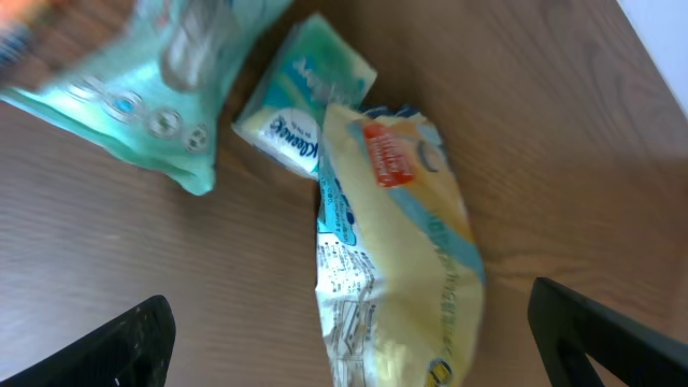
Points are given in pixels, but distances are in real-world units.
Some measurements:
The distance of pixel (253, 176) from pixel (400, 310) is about 11 cm.
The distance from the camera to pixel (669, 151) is 52 cm.
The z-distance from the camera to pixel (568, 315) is 8 cm.
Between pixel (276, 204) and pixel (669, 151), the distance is 62 cm.
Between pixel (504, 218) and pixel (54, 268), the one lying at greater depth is pixel (504, 218).
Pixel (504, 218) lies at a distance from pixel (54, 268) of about 33 cm.
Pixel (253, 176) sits 20 cm from the camera.
